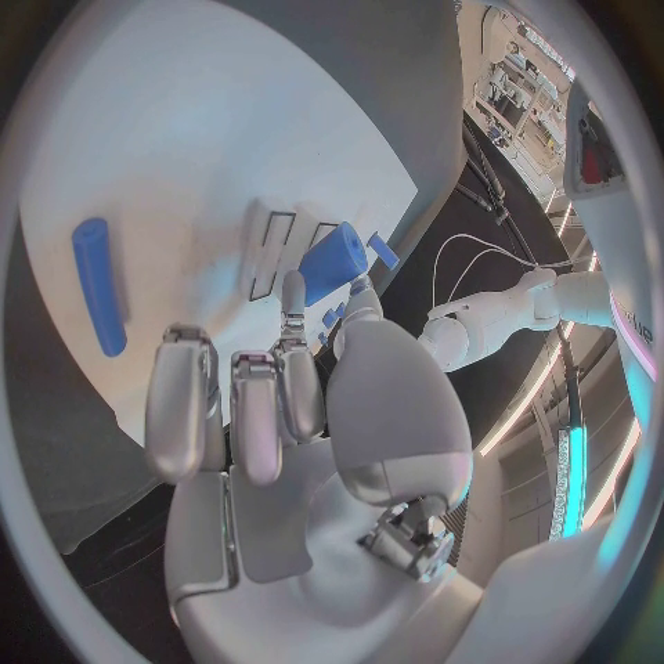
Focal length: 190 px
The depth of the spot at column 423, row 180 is 24.3 cm.
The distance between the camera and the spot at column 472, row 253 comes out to 51.4 cm.
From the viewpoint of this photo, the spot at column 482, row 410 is 77.8 cm away.
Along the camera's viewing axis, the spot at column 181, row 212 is 6.1 cm out.
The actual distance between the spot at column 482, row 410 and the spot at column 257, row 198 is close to 120.9 cm.
